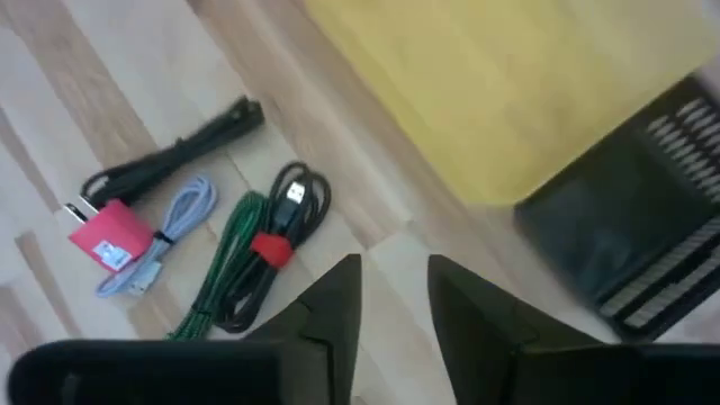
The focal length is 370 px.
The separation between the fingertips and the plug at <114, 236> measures 22.6 centimetres.
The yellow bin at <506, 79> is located 24.8 centimetres from the end effector's fingertips.
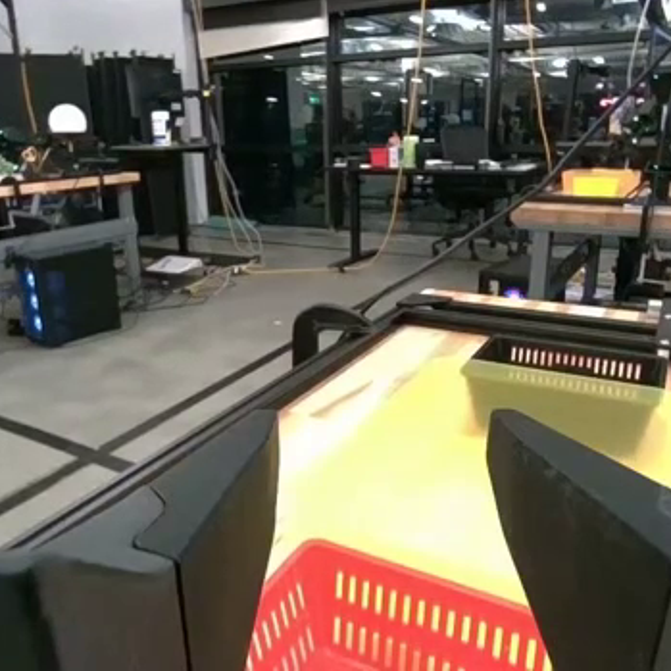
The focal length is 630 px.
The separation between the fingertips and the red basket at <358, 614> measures 20.9 centimetres.
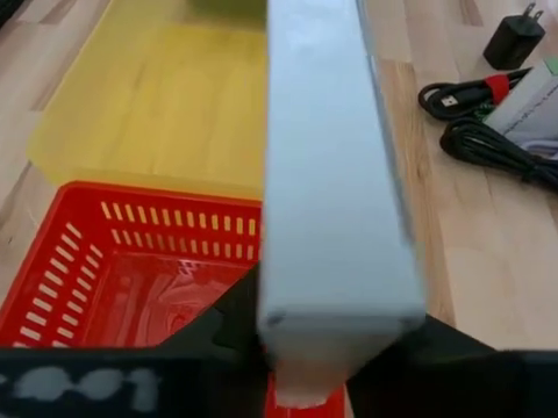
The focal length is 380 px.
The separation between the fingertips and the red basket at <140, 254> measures 15.8 centimetres.
